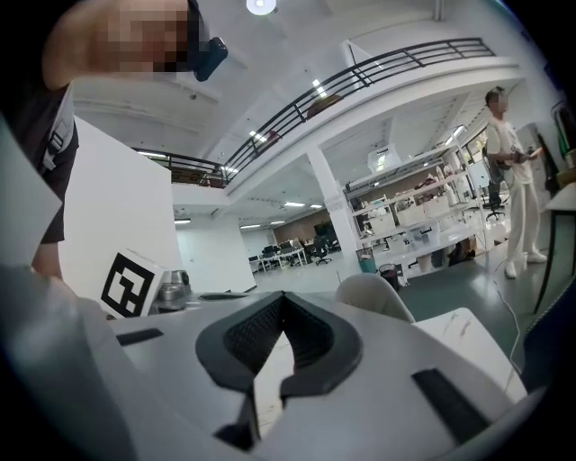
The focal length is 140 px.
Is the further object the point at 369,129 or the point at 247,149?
the point at 247,149

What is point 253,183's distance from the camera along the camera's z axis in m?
2.795

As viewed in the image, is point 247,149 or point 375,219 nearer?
point 375,219

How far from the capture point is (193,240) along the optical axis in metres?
3.442

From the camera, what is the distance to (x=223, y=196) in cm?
329.4

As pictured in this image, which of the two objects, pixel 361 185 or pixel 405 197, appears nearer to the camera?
pixel 405 197

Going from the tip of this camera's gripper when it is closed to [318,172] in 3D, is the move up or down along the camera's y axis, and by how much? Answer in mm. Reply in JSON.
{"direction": "up", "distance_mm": 922}

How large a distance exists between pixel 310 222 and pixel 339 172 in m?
3.134

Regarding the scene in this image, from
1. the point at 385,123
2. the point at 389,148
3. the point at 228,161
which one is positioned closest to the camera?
the point at 389,148

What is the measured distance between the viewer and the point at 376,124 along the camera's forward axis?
1.958m

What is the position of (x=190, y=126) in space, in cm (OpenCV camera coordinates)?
(-313.7, -327.4, 323.3)

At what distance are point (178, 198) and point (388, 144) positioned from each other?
4792mm

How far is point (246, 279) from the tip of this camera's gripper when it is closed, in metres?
4.803

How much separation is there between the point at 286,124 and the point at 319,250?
13.784ft

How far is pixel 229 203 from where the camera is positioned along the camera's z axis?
10.943 ft

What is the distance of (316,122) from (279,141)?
2.412ft

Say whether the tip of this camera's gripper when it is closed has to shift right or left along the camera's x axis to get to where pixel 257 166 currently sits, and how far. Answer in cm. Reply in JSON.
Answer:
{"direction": "left", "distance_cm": 58.4}

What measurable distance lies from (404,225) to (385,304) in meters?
1.594

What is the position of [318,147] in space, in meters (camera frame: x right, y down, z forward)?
(0.497, -1.298, 1.983)

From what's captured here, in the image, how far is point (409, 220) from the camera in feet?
4.705

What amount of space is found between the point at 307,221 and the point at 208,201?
459.1 cm

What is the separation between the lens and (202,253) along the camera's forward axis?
3565 millimetres

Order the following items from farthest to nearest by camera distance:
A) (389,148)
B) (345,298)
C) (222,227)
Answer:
(222,227) > (389,148) > (345,298)

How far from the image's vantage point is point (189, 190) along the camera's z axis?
267.7 cm

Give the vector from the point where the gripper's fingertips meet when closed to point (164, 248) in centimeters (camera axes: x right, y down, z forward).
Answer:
(-97.3, 11.7, 75.2)

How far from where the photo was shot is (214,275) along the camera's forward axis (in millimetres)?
3632

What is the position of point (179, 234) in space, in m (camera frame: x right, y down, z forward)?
(-2.983, 0.194, 3.191)
